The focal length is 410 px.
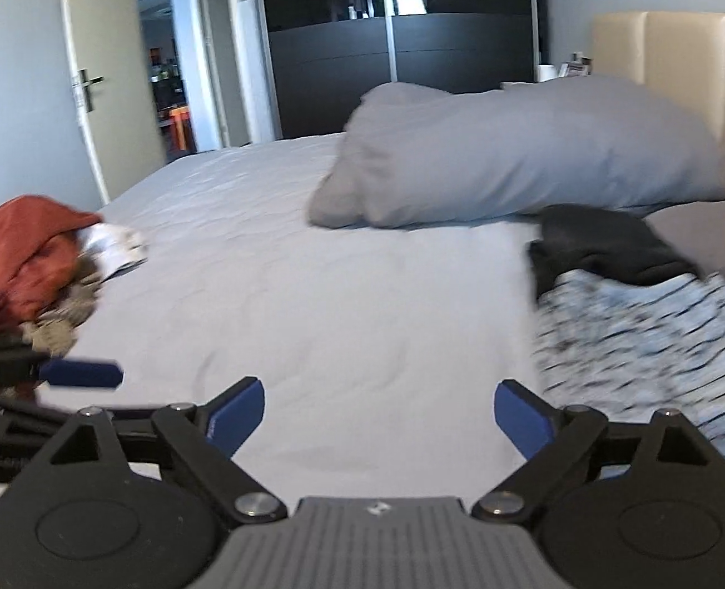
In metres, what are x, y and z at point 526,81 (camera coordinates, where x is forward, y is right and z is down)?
(2.201, 1.004, -1.316)

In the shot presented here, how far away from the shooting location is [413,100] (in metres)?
1.255

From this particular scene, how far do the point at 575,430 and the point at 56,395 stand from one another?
0.665 meters

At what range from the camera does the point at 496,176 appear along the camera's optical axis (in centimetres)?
76.4

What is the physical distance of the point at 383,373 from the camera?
19.61 inches

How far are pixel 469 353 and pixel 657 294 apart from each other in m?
0.243

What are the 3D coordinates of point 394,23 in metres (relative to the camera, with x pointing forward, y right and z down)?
(2.133, 0.176, -1.627)

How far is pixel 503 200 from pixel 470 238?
0.110 m

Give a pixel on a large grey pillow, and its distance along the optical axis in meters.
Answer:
(527, 155), 0.750 meters

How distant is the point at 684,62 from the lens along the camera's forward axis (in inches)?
31.48

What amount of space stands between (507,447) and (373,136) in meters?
0.831

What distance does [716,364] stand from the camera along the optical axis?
0.322 meters

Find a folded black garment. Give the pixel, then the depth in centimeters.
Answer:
[605,244], 49.6 centimeters

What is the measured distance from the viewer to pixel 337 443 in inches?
16.37

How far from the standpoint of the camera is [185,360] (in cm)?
55.0

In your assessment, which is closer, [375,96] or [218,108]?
[375,96]

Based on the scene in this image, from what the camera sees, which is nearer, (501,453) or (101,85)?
(501,453)

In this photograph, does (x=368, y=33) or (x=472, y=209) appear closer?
(x=472, y=209)

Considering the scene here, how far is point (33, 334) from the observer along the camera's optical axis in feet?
1.780
